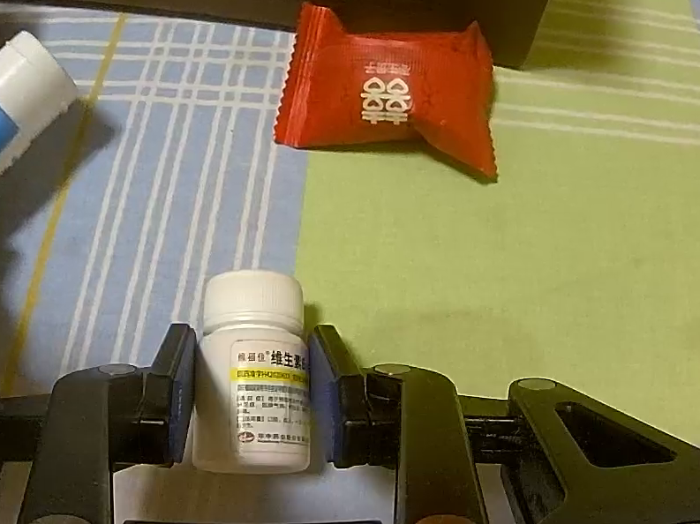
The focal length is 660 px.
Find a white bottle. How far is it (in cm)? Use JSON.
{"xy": [251, 371], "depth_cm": 13.0}
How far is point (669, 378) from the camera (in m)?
0.154
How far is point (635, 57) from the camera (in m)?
0.207
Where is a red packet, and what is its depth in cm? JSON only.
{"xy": [402, 85], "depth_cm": 18.4}
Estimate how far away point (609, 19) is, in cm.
21.6
